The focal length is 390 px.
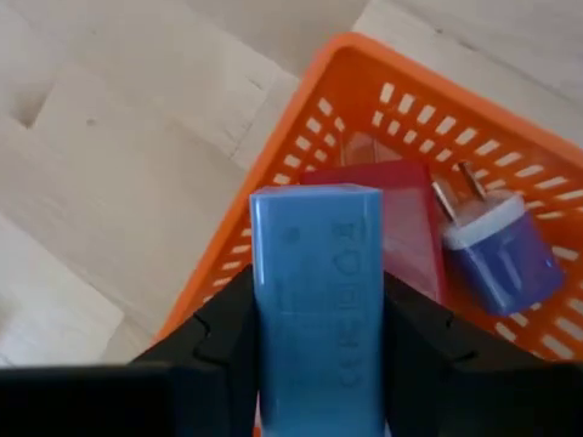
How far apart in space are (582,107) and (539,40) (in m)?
0.03

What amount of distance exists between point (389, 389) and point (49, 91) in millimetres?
206

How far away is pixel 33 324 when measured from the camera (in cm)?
20.3

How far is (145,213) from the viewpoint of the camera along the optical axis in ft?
0.61

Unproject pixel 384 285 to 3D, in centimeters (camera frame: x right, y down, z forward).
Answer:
(2.1, 1.5, 9.0)

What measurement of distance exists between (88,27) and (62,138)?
0.06 m

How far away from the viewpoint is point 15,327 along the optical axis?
206 millimetres

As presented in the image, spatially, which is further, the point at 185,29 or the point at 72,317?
the point at 72,317

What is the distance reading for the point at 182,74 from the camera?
17.9 cm

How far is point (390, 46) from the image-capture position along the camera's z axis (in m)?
0.16

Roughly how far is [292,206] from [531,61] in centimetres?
13.1

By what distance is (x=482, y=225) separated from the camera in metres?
0.13

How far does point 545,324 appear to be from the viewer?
0.433 ft

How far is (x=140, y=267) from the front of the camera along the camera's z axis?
18.9cm

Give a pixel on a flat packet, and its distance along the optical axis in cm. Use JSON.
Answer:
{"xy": [408, 225], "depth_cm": 11.3}

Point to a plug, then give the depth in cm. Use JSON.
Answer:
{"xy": [494, 243], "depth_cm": 12.7}

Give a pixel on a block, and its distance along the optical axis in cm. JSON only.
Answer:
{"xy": [320, 302], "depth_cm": 7.7}

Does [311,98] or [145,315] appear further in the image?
[145,315]

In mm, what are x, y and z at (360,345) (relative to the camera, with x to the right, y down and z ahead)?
(13, 25, 77)

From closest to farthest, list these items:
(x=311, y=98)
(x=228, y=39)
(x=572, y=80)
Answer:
(x=311, y=98) < (x=572, y=80) < (x=228, y=39)
